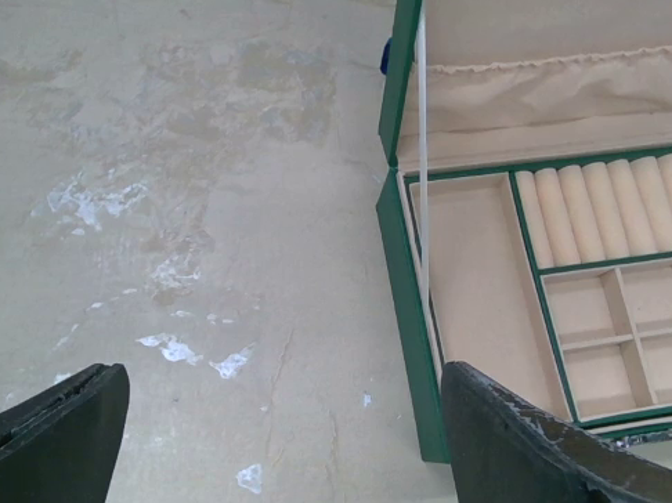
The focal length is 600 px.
### How far apart sideways are the gripper tips and the green jewelry box @ (607, 281), and in what direction in mm? Format: JSON Positive means right.
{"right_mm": 180}

### Tell me how much farther the gripper must advance to line up with the green jewelry box @ (607, 281). Give it in mm. Format: JSON
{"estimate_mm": 149}

